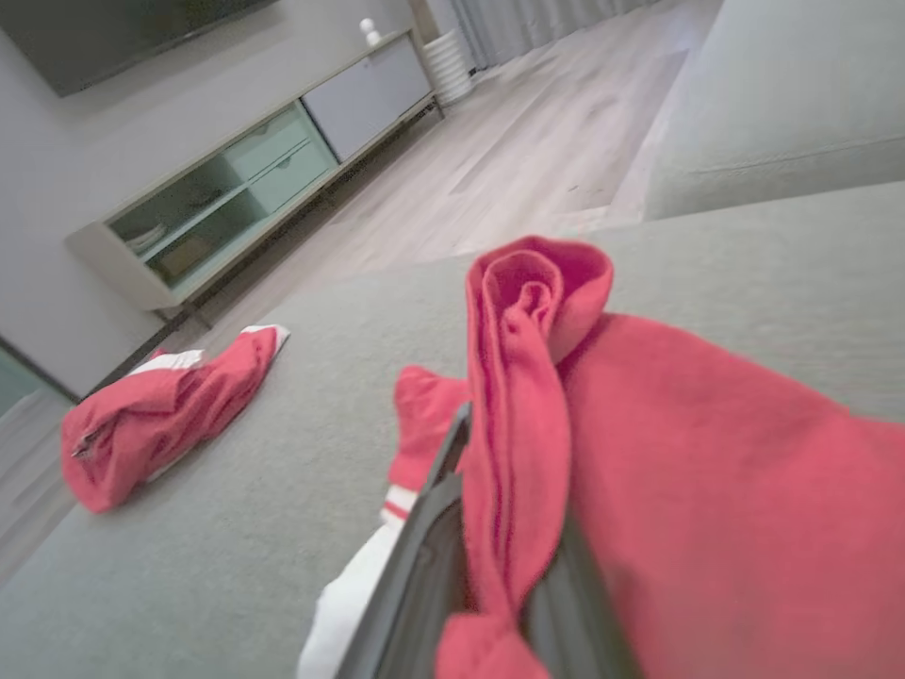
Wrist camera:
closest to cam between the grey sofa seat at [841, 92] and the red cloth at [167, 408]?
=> Should be the red cloth.
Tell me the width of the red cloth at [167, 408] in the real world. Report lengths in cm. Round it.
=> 7 cm, roughly.
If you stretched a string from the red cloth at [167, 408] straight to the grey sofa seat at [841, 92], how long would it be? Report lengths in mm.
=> Approximately 575 mm.
